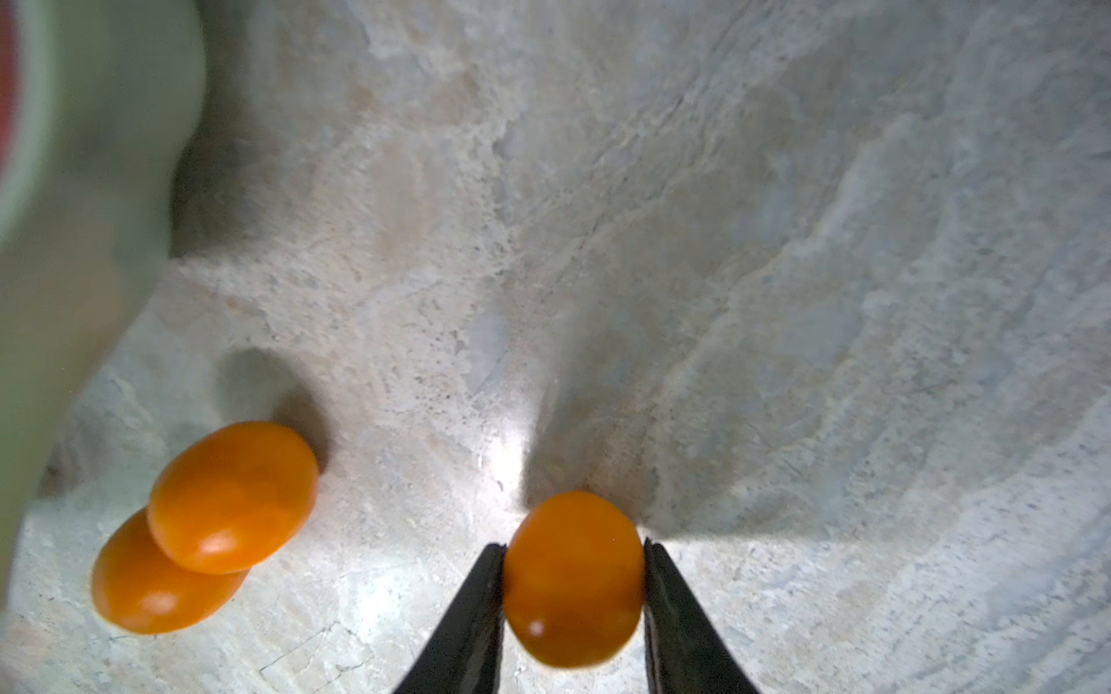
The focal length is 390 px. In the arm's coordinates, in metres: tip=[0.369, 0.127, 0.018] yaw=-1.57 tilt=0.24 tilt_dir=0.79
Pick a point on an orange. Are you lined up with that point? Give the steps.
Orange: at (573, 584)
Spot straight below the gripper: (566, 564)
Gap right in the image ≈ 0.003 m
Gap up in the image ≈ 0.009 m (measured in the arm's xy plane; from this camera angle, the point appears below the landing spot)
Image right, in the arm's axes = (cos(yaw), sin(yaw)) = (cos(-1.57), sin(-1.57)) = (0.001, -1.000)
Image up, in the arm's axes = (-sin(yaw), cos(yaw)) = (1.000, 0.001)
Move = gap right · image right + gap up · image up = 0.003 · (0.001, -1.000) + 0.009 · (1.000, 0.001) = (0.009, -0.003) m
New position = tip + move = (0.369, 0.127) + (0.009, -0.003) = (0.378, 0.124) m
Length of the move = √(0.009² + (-0.003)²) = 0.009 m
Lined up (within 0.02 m)? 0.009 < 0.02, so yes
